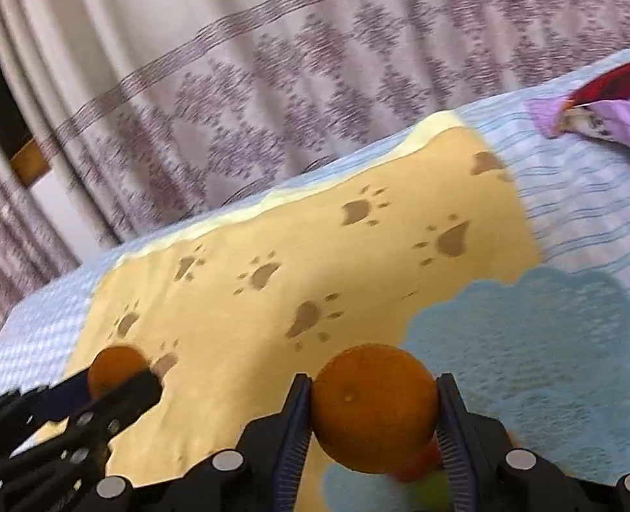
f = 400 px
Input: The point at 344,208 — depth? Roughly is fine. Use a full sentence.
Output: The point at 344,208 sits 19 inches from the camera.
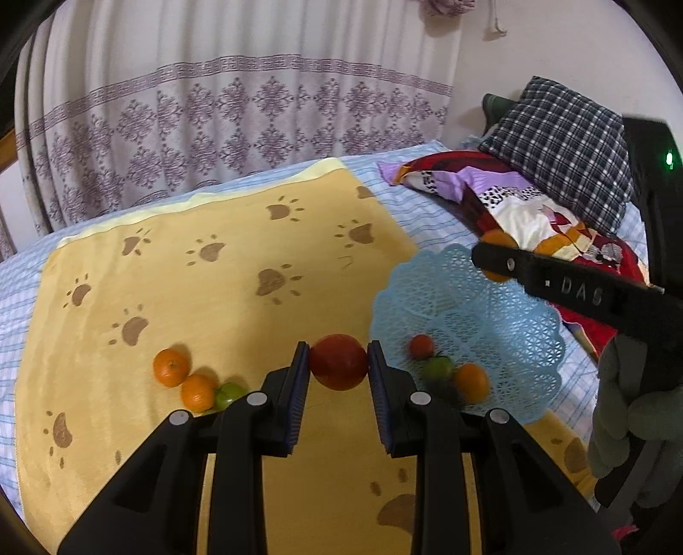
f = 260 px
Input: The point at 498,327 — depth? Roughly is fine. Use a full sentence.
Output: The point at 498,327 sits 11 inches from the camera.
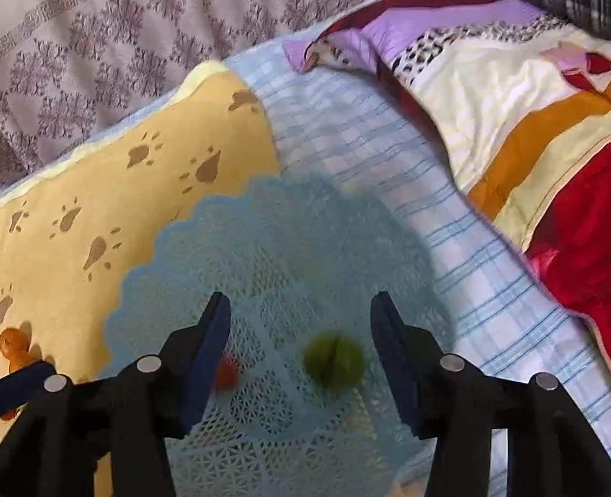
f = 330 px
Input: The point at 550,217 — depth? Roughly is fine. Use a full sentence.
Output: The point at 550,217 sits 7 inches from the camera.
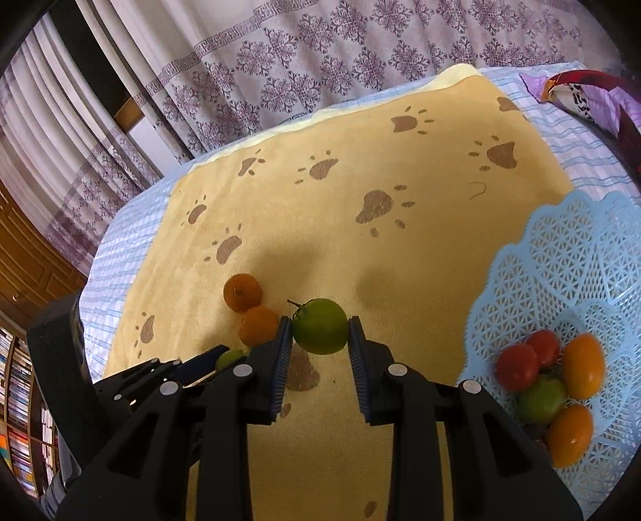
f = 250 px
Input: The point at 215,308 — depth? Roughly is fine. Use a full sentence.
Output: The point at 215,308 sits 10 inches from the camera.
